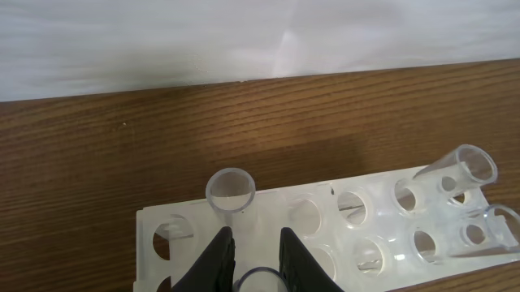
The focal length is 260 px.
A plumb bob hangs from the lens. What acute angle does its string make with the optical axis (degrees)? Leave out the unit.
27
